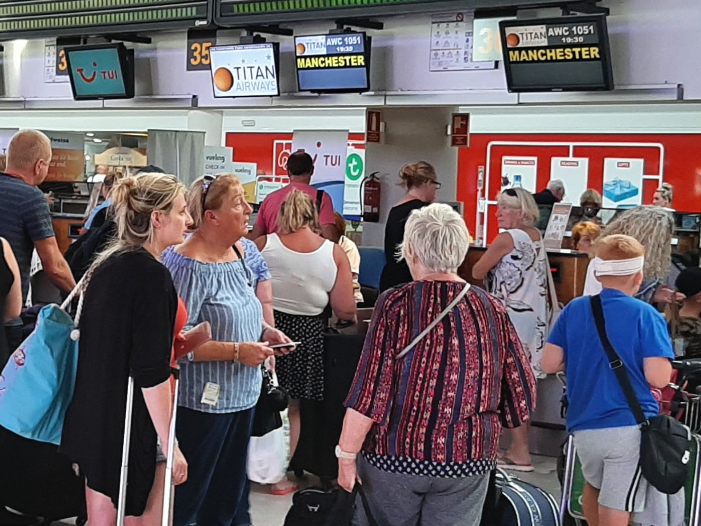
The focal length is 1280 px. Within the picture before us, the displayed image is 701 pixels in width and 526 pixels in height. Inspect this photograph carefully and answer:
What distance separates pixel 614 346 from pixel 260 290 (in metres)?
1.34

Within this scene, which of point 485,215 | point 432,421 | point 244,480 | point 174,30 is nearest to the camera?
point 432,421

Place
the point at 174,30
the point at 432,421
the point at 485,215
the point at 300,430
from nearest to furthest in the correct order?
the point at 432,421 → the point at 300,430 → the point at 174,30 → the point at 485,215

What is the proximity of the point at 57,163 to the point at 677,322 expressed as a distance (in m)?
9.85

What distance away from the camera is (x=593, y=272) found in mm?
4588

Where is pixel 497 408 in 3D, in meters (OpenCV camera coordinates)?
(0.41, 0.41, 3.65)

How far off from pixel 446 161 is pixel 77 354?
4604 mm

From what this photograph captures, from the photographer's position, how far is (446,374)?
3572 millimetres

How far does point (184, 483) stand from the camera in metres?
4.21

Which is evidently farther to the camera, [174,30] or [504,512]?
[174,30]

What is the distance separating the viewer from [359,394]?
3.61m

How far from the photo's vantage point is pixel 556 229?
846 centimetres

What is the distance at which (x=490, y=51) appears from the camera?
6744 mm

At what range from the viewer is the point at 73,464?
486 cm

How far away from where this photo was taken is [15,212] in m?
5.47

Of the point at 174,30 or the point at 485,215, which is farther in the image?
the point at 485,215

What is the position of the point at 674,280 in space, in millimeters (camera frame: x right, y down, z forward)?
(1674, 90, 6795)

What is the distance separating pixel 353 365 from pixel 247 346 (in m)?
2.14

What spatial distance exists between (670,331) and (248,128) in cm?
982

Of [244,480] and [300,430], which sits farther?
[300,430]

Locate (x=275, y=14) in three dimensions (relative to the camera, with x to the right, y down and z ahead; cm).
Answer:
(-42, -138, 709)

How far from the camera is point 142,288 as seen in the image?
12.2ft

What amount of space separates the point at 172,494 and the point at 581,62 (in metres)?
3.31
